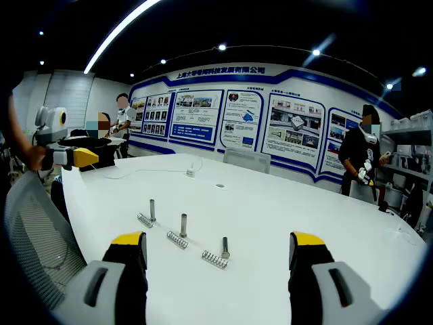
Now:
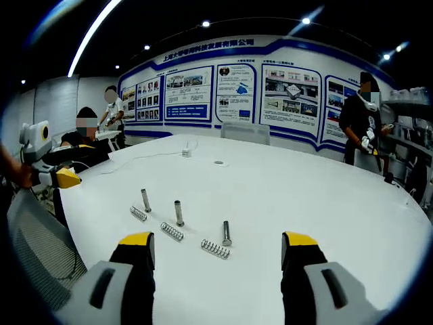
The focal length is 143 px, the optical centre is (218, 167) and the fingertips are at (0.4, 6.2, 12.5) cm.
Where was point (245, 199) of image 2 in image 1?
[244, 220]
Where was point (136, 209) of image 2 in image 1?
[143, 216]
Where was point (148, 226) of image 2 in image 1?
[154, 233]
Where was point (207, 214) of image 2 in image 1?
[208, 230]
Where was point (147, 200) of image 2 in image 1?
[153, 210]
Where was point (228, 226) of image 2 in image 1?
[226, 242]
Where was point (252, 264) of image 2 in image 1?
[247, 275]
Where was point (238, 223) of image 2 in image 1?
[236, 240]
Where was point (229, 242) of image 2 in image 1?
[228, 255]
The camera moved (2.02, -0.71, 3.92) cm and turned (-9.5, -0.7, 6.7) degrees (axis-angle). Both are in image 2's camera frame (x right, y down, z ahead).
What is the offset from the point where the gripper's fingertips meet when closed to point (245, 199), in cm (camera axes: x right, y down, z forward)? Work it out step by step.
Match in image 1: (244, 220)
Lens distortion: small
Without the rotation = (244, 220) rotated by (9.5, 0.7, -6.7) degrees = (249, 191)
Disparity in y = 191 - 199 = -8 px, too small to triangulate
Estimated depth ≈ 37.2 cm
Right of the camera ≈ 7.2 cm
Down from the camera ≈ 8.5 cm
Offset = (right, down, depth) - fingertips = (7.2, 8.5, 37.2) - (0.4, 6.2, 12.5) = (6.8, 2.3, 24.7) cm
Is that point where the fingertips would close? no
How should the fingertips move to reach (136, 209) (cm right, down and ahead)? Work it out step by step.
Match in image 1: (143, 216)
Lens distortion: too large to triangulate
Estimated depth ≈ 28.1 cm
Right of the camera ≈ -19.1 cm
Down from the camera ≈ 9.7 cm
Offset = (right, down, depth) - fingertips = (-19.1, 9.7, 28.1) - (0.4, 6.2, 12.5) = (-19.5, 3.5, 15.6) cm
Is that point where the fingertips would close? no
